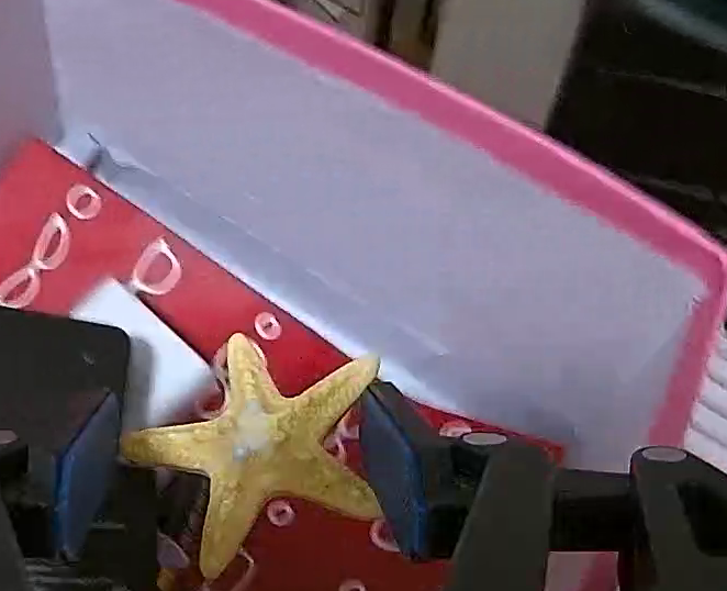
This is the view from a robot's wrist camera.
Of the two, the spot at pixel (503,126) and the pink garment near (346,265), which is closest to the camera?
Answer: pink garment not found
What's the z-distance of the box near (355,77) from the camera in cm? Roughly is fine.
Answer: ~19 cm
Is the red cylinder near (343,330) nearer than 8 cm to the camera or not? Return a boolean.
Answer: no red cylinder in view
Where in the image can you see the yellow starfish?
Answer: (261,450)
